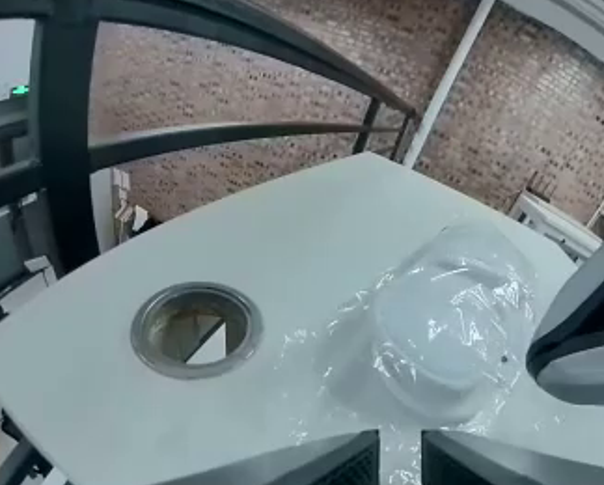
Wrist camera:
Input: What's the as-the-crow-flies distance from pixel [338, 217] to pixel [457, 159]? Answer in m. Just the number.
Output: 2.9
Input: Using depth, how far is pixel [399, 114] from pixel [230, 155]? Answer in m. Just the number.
Output: 2.2
Input: Pixel [399, 114]: less than 1 metre from camera? Yes or no?
Output: No
Input: what is distance of pixel [483, 66] to the camera
Answer in m. Just the number.
Output: 2.2
Input: Depth estimate for pixel [588, 88], please. Answer in m. Just the number.
Output: 1.7
Input: So how far away from us is pixel [457, 159] in this picture? Answer in m. Just the number.
Output: 2.6
Input: Of the two, pixel [338, 217] and pixel [230, 155], which one is farther back?
Output: pixel [230, 155]
Input: Is it more than 3.7 metres from the camera to pixel [159, 198]? Yes or no?
Output: Yes
